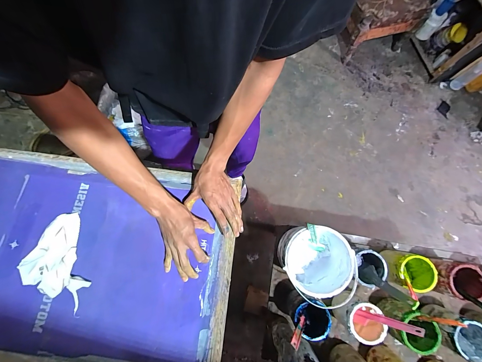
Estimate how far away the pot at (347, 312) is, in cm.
66.4
